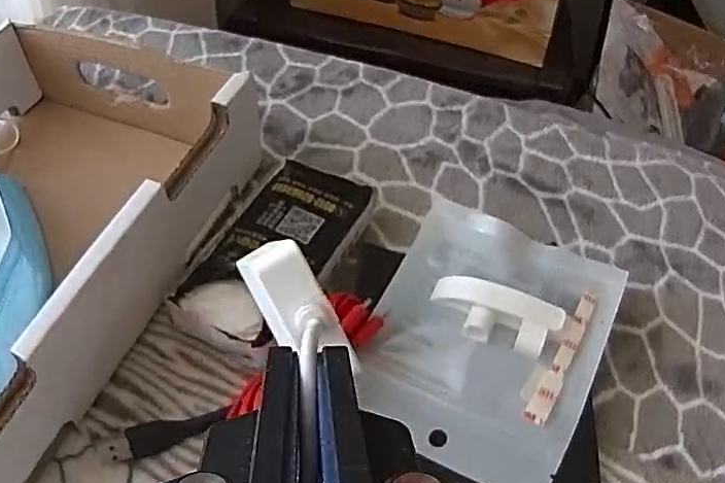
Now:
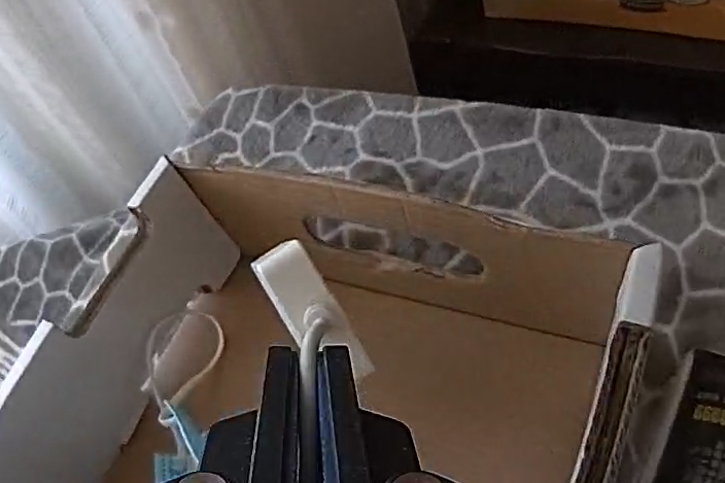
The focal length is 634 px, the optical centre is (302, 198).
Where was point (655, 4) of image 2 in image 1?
[427, 14]
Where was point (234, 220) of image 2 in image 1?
[38, 65]
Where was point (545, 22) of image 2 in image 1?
[336, 16]
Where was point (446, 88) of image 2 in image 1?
hidden
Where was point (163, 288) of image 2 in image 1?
out of view
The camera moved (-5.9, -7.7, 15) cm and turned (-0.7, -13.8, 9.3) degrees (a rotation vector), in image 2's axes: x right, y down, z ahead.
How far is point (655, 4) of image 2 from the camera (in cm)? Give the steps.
In image 1: (427, 14)
Lens distortion: too large to triangulate
Depth: about 50.7 cm
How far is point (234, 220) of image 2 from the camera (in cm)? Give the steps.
In image 1: (38, 65)
Lens distortion: too large to triangulate
Depth: about 25.4 cm
